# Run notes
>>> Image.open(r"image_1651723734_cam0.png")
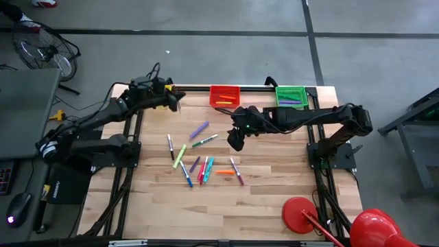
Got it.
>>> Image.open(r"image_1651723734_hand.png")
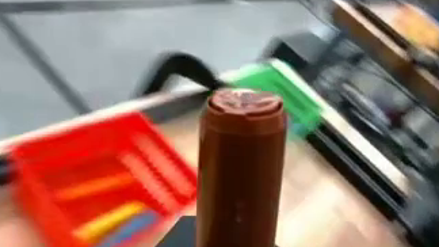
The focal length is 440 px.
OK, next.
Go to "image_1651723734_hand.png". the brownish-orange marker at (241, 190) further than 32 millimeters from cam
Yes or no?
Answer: Yes
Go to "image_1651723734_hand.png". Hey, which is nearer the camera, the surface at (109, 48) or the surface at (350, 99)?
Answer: The surface at (109, 48)
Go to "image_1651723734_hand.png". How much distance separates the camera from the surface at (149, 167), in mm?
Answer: ~442 millimeters
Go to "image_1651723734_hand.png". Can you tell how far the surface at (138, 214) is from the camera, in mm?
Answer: ~402 millimeters
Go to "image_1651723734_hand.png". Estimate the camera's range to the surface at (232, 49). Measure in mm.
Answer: ~3142 millimeters
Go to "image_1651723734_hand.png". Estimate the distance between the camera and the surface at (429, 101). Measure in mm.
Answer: ~1637 millimeters
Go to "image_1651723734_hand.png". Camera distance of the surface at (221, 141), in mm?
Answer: ~60 millimeters
